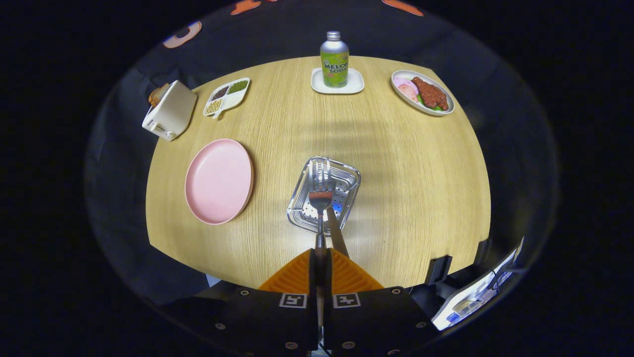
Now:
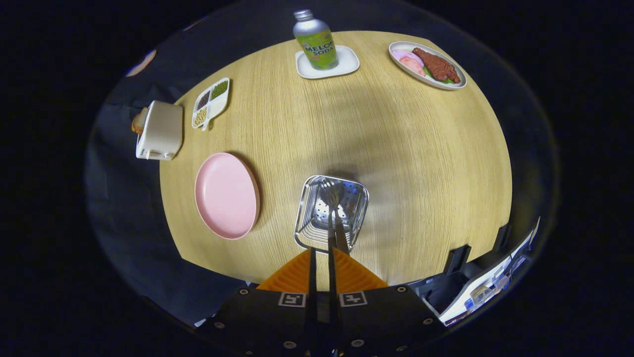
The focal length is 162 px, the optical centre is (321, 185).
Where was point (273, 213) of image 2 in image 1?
[262, 205]
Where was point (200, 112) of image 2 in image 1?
[214, 103]
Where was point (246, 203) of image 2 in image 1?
[238, 189]
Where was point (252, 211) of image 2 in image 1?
[242, 199]
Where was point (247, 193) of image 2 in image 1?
[241, 179]
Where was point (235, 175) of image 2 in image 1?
[235, 160]
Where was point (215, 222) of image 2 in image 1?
[198, 205]
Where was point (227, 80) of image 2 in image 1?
[247, 80]
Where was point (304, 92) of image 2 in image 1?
[313, 103]
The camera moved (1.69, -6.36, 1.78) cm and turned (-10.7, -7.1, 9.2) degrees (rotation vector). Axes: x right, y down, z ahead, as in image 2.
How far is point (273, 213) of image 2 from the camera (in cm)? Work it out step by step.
Match in image 1: (262, 205)
Lens distortion: too large to triangulate
Depth ≈ 30.6 cm
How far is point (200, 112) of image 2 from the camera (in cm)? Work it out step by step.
Match in image 1: (214, 103)
Lens distortion: too large to triangulate
Depth ≈ 33.5 cm
